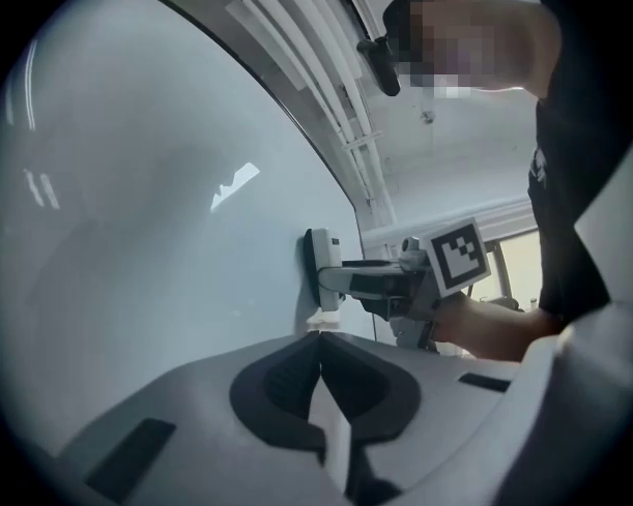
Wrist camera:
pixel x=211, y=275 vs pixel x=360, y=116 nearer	Pixel x=211, y=275.
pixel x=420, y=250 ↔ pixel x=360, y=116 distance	1.523 m.
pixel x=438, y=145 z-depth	1.769 m.
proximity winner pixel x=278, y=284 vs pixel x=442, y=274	Pixel x=442, y=274.
